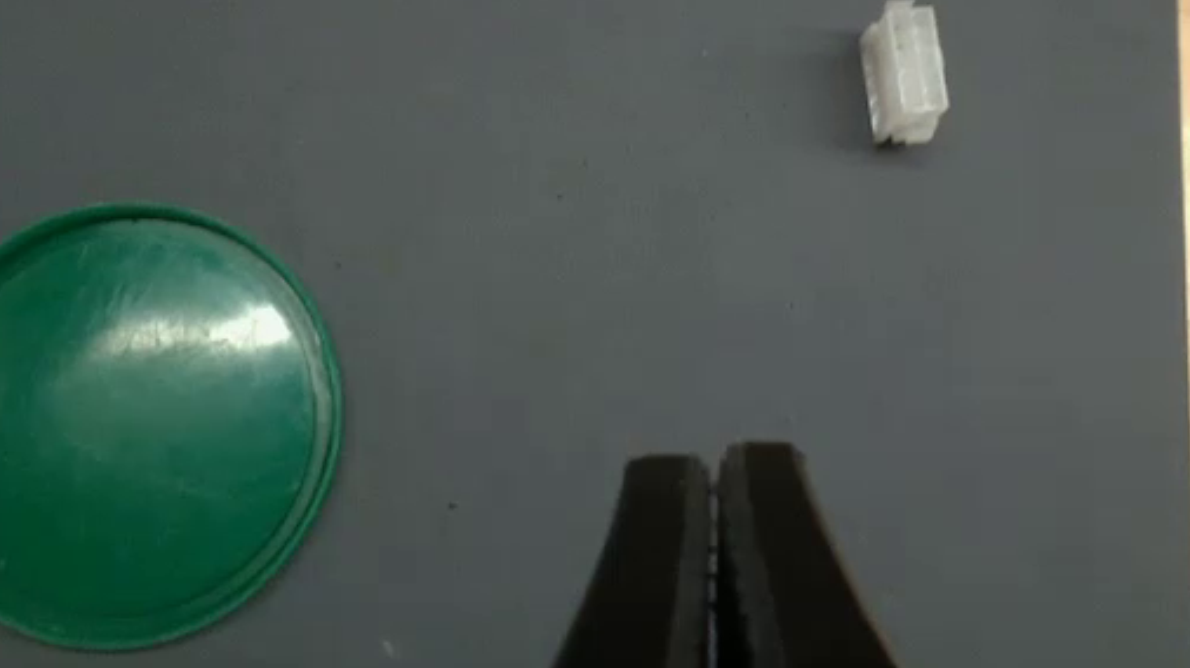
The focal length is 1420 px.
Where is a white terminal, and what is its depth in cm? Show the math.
Pixel: (901, 52)
Endpoints: (894, 1), (913, 141)
Size in pixels = √((913 - 894)² + (141 - 1)²) = 141 px
Physical size ≈ 3.0 cm
Distance = focal length × physical size / size in pixels = 1420 × 3.0 / 141 = 30.2 cm
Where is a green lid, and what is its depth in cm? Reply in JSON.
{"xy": [116, 426], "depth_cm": 29.2}
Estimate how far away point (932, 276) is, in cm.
30.9
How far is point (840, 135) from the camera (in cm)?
31.4
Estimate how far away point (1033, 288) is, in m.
0.309
